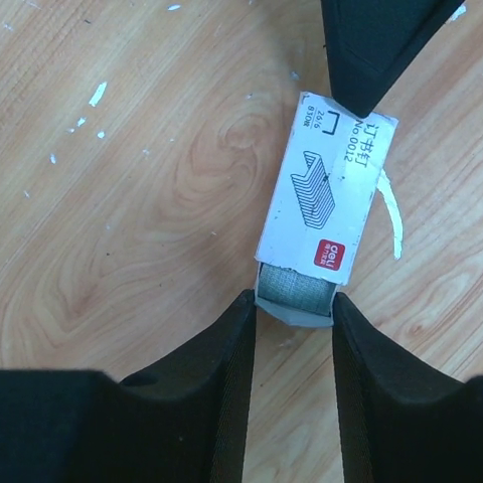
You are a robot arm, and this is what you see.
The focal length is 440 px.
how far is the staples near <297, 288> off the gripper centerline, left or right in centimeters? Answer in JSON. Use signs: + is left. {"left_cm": -0.1}
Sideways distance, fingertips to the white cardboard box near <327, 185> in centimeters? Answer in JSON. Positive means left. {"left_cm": -1.0}
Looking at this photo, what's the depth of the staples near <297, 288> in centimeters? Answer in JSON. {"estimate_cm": 14.0}
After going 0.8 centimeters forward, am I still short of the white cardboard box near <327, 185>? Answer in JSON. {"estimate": true}
